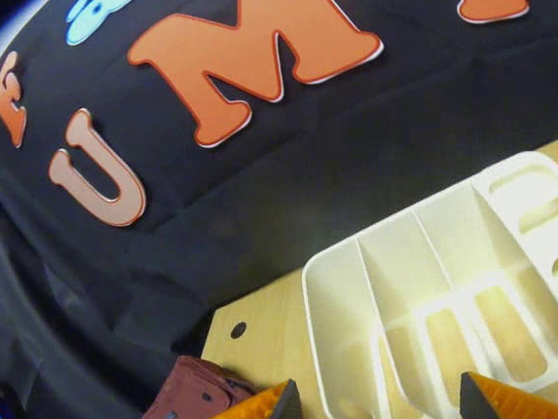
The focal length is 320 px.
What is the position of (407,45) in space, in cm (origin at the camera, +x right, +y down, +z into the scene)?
(18.1, -31.6, 41.9)

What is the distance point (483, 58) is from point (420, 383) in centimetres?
60.3

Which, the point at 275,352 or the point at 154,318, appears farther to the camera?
the point at 154,318

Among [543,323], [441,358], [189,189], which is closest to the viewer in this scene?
[543,323]

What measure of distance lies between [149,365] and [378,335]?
0.719m

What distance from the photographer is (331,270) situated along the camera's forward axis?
0.403m

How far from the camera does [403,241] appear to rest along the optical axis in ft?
1.210

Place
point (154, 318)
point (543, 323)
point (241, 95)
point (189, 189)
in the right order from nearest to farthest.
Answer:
1. point (543, 323)
2. point (241, 95)
3. point (189, 189)
4. point (154, 318)

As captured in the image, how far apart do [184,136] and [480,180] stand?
0.491m

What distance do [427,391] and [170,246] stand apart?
650 mm

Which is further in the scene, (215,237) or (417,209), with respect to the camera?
(215,237)

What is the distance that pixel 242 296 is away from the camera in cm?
82.6

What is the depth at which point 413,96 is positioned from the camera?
0.478 m

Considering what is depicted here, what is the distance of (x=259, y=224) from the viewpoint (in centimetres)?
67.6

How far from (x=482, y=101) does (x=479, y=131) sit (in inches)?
2.84

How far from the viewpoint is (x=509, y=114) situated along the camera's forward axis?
0.478m

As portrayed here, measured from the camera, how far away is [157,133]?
557mm

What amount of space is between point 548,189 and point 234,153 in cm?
49.8

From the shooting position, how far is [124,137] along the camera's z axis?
1.852 feet

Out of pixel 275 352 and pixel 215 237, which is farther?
pixel 215 237

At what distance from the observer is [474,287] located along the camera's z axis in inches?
14.81

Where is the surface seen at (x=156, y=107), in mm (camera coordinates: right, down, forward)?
(-239, -217, 525)

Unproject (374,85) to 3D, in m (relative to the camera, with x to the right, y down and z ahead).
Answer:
(0.142, -0.241, 0.471)
